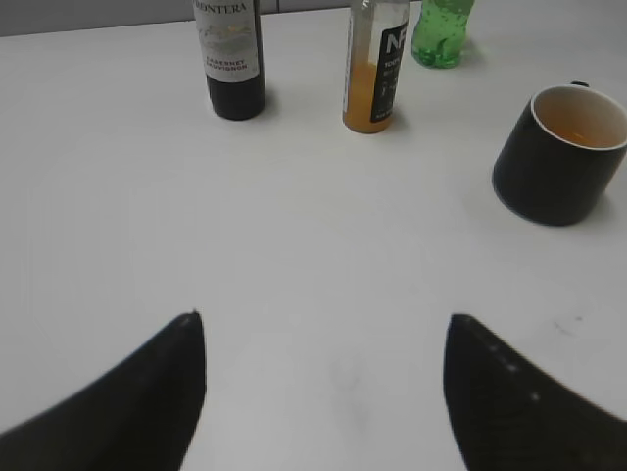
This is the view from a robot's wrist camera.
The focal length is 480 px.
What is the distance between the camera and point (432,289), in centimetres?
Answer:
I'd estimate 38.2 centimetres.
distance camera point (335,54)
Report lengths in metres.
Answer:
Point (335,54) sits about 0.603 metres away.
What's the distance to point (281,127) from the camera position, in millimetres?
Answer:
Roughly 513 millimetres from the viewpoint.
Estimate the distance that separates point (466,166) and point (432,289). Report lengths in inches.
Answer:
Estimated: 6.0 inches.
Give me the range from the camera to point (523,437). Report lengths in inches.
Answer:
About 3.1 inches.
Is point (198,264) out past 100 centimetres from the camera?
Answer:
no
